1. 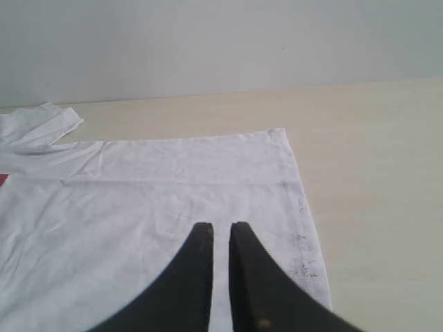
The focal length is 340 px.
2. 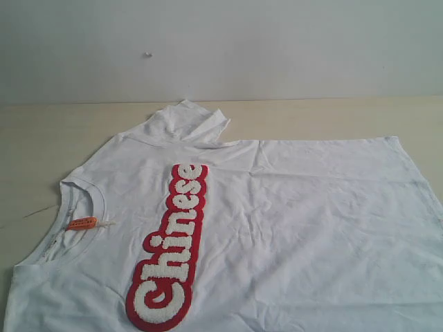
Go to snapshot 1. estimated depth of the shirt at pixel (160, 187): 43.7 centimeters
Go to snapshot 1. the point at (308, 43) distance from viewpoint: 60.7 centimeters
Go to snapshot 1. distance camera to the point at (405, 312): 28.4 centimeters
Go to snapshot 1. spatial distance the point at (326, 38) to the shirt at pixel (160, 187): 39.5 centimeters
